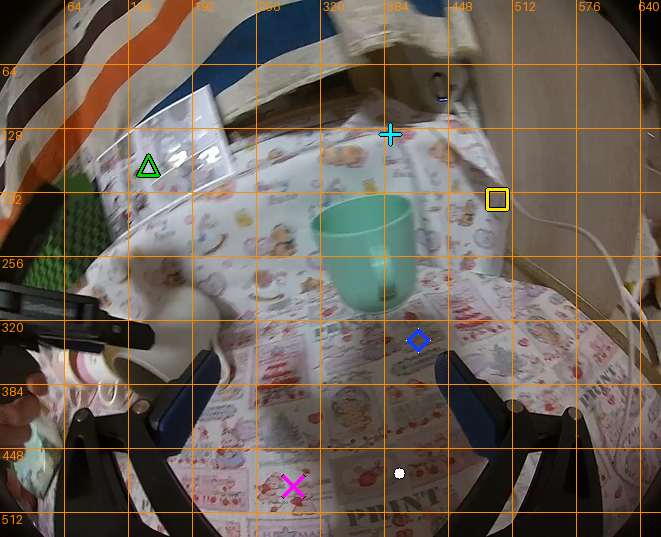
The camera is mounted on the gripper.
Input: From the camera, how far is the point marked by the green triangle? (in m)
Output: Depth: 0.270 m.
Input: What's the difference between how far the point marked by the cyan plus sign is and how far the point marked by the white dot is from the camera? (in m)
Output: 0.111 m farther.
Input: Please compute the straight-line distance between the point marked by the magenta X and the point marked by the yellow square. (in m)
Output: Around 0.345 m, point to point.
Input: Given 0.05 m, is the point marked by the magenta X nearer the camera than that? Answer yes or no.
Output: no
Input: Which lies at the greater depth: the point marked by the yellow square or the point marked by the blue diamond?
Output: My answer is the point marked by the yellow square.
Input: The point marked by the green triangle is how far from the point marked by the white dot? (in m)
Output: Estimated: 0.438 m.
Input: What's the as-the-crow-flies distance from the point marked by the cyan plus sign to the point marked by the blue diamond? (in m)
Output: Around 0.198 m, point to point.
